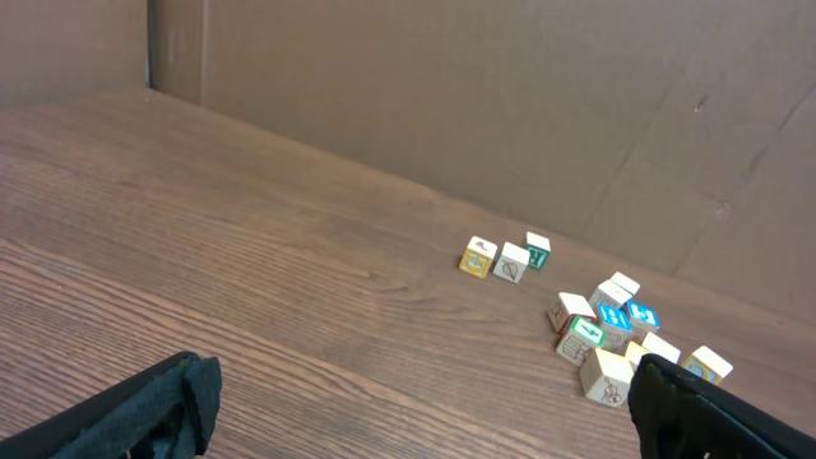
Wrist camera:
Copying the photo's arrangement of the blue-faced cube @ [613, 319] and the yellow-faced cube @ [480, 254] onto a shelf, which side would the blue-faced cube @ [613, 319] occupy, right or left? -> right
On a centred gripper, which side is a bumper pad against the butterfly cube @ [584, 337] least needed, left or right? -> left
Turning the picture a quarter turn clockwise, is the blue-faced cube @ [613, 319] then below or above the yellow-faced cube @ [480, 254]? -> below
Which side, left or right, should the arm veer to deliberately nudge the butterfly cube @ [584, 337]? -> right
